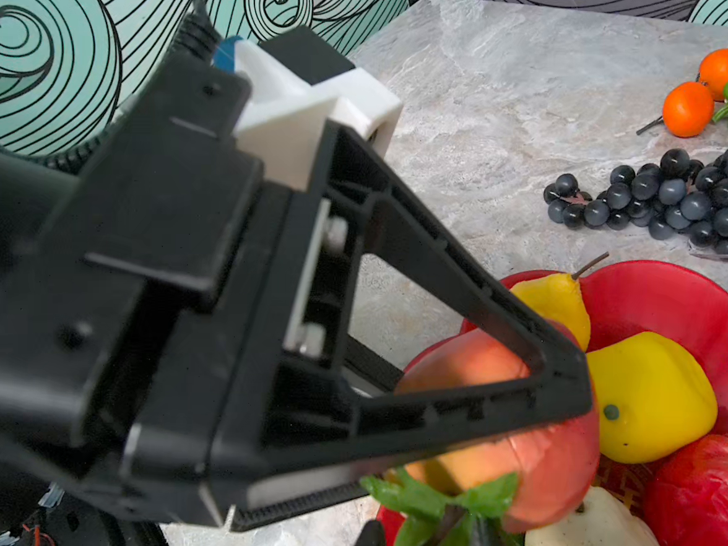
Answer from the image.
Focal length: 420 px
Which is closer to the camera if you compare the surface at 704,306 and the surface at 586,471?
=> surface at 586,471
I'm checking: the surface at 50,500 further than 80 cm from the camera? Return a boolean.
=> False
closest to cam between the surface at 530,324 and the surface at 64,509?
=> surface at 530,324
